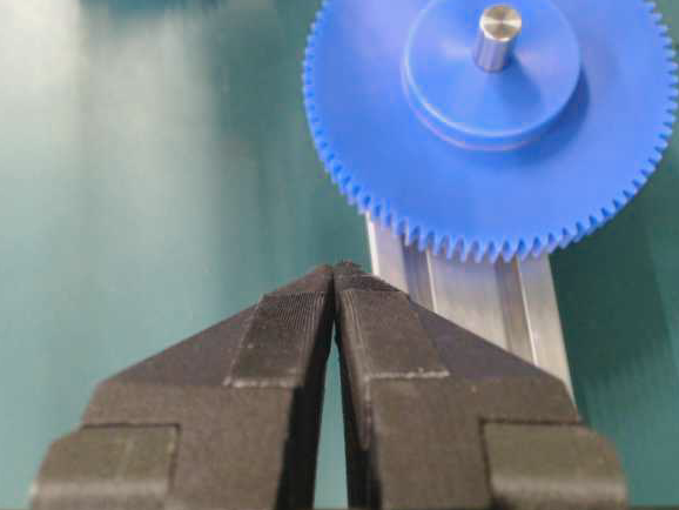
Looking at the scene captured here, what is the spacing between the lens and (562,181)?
231 millimetres

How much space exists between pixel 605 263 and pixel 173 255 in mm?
159

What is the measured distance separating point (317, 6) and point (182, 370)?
0.807ft

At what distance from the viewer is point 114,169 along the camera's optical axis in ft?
0.974

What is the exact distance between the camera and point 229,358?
0.099m

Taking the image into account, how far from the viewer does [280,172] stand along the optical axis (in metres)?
0.292

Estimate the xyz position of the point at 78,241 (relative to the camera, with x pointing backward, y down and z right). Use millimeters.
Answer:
(-290, -5, -99)

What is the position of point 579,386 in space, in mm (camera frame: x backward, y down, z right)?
(-264, 46, 84)

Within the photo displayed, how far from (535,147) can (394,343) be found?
5.75 inches

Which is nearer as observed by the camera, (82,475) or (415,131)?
(82,475)

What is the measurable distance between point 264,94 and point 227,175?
36mm

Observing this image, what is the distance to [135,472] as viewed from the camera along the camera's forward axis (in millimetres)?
74

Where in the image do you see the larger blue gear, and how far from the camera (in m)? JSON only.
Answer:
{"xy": [493, 113], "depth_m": 0.227}

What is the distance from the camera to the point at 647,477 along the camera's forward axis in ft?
0.836

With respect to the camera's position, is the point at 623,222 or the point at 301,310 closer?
the point at 301,310

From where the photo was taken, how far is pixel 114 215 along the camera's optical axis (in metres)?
0.292

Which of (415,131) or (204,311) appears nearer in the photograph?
(415,131)

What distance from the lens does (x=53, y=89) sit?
12.11 inches
